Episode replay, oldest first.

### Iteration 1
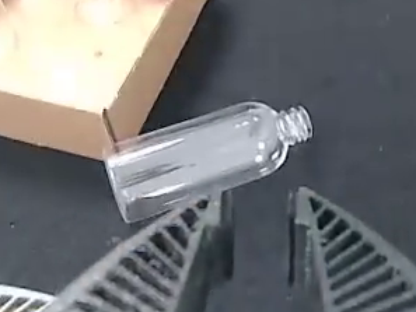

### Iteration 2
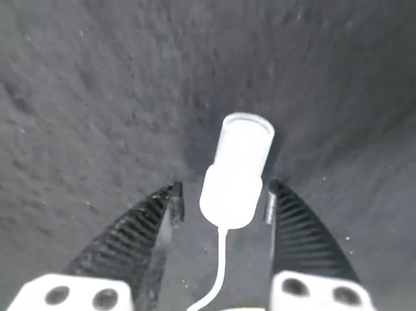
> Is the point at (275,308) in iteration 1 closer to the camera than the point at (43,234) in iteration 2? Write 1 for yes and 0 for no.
0

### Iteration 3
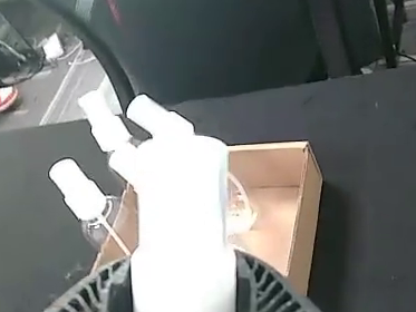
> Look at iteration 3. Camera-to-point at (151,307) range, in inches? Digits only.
4.5
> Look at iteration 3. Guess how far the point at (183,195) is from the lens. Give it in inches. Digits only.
4.4

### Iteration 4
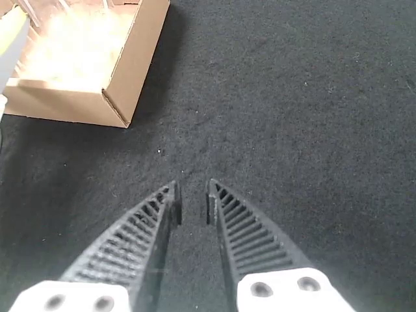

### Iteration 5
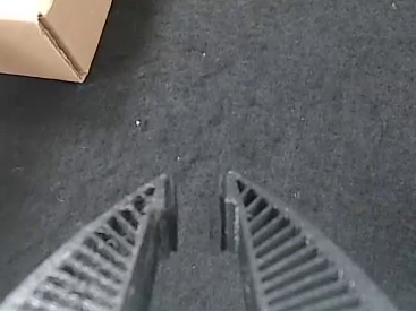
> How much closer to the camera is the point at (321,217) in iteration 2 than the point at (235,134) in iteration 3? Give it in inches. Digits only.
12.8
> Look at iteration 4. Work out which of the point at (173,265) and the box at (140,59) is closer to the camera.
point at (173,265)
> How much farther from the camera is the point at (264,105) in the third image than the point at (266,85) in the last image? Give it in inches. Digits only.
9.5
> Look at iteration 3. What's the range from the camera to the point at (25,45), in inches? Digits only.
84.0
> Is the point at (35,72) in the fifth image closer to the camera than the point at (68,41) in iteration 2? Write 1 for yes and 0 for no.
0
